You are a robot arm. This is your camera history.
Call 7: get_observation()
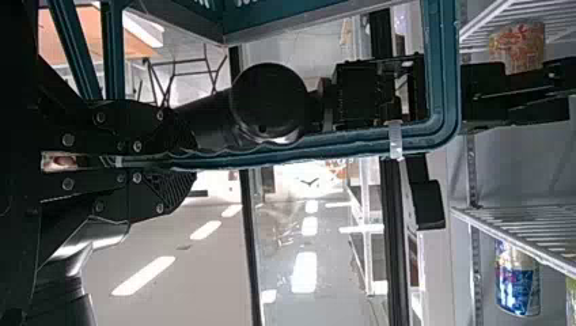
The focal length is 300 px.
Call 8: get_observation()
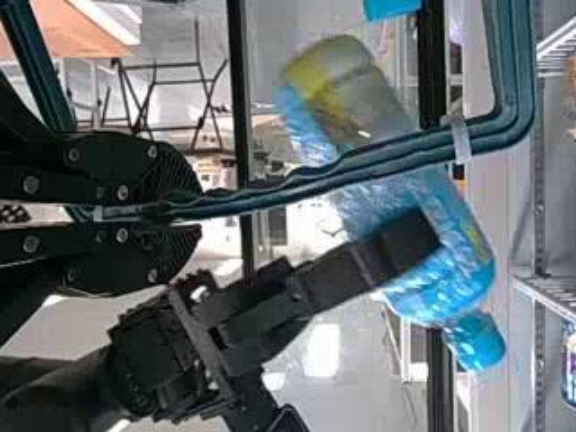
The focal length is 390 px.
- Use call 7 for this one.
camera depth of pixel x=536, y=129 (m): 0.732
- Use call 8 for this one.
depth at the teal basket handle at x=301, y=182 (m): 0.132
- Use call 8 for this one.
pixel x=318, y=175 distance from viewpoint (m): 0.131
